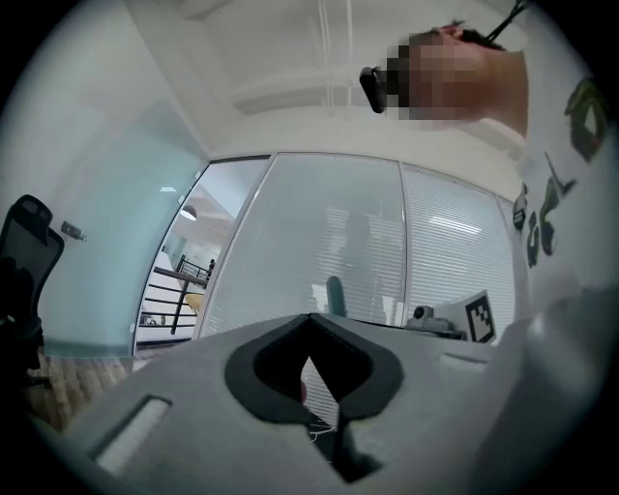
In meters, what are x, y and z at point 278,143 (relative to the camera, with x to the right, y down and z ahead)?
(-0.321, -1.041, 1.283)

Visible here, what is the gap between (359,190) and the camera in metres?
0.96

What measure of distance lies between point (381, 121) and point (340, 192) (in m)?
1.10

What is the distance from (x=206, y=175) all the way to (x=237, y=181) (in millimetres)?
473

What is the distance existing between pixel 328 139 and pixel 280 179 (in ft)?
2.12

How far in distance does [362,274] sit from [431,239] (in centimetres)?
53.2

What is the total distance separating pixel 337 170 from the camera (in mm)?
1059

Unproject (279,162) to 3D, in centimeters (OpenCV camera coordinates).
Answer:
(-27.4, -74.5, 118.5)

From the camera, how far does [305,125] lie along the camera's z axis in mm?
1306

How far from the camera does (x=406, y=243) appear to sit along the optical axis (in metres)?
0.78

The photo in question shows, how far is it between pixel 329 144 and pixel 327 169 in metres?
0.35

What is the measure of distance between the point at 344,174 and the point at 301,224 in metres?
0.54

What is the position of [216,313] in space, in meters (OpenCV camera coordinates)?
(-0.571, 0.414, 0.756)

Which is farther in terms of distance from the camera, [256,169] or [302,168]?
[256,169]

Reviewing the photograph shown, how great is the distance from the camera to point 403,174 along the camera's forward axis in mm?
983

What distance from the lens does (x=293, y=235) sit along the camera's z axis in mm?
891

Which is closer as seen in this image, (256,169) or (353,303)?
(353,303)

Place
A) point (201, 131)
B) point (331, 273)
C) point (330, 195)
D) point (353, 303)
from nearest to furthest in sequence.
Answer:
1. point (353, 303)
2. point (331, 273)
3. point (330, 195)
4. point (201, 131)

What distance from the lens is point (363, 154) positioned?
1.09 meters

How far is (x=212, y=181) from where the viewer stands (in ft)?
5.51

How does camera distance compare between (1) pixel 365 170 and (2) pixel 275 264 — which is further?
(1) pixel 365 170

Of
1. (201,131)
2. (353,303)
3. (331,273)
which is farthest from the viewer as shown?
(201,131)

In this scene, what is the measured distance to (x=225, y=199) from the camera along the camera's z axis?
2040 millimetres
